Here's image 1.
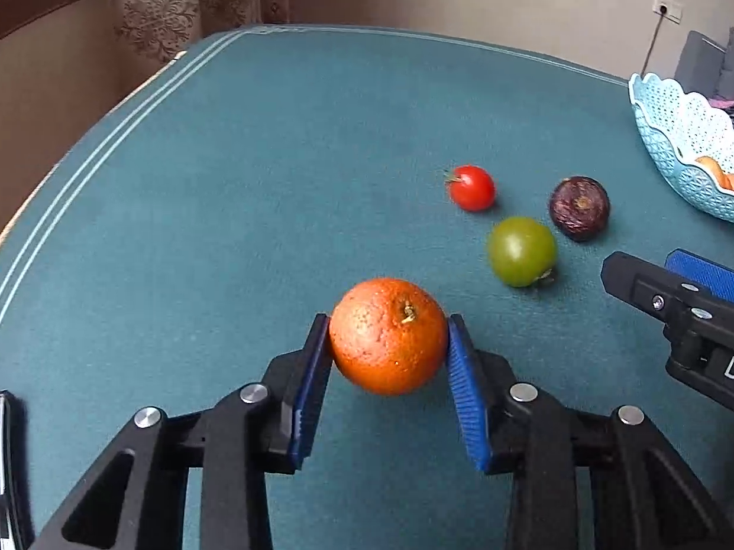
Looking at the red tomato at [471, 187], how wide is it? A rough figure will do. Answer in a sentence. The physical width of the red tomato at [471, 187] comes out to 3 centimeters.
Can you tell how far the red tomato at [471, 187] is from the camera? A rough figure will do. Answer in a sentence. The depth of the red tomato at [471, 187] is 20 centimeters.
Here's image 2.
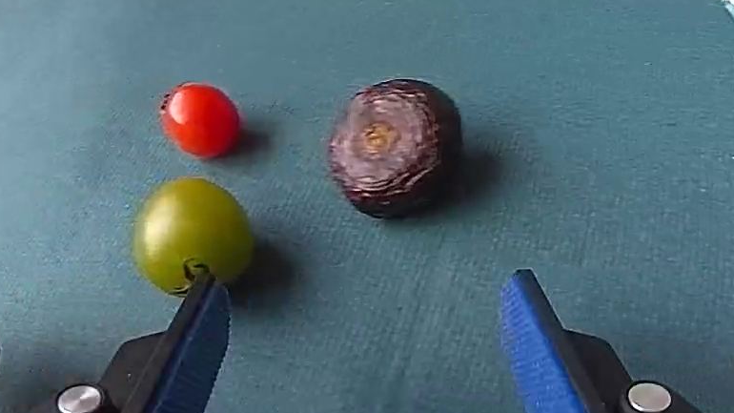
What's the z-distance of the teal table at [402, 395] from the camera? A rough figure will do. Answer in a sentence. Seen from the camera, the teal table at [402, 395] lies at a depth of 14 centimeters.
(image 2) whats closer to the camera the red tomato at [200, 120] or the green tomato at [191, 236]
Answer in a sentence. Between the red tomato at [200, 120] and the green tomato at [191, 236], the one closer to the camera is the green tomato.
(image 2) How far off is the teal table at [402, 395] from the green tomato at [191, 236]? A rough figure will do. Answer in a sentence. The estimated distance from the teal table at [402, 395] to the green tomato at [191, 236] is 7 centimeters.
